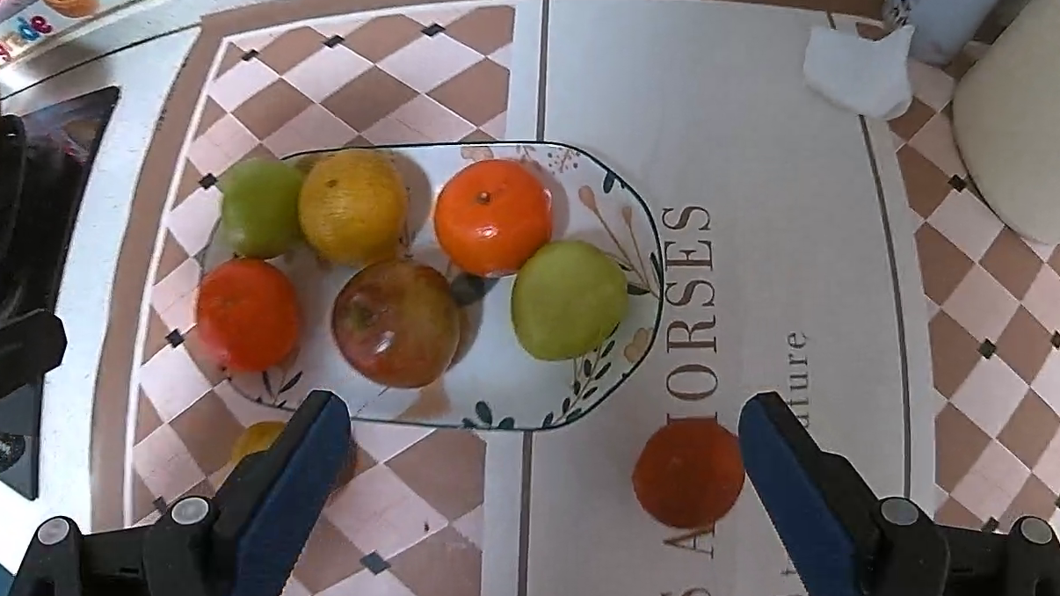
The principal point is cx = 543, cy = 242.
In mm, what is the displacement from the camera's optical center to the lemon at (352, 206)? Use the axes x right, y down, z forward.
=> -95, -22, 261
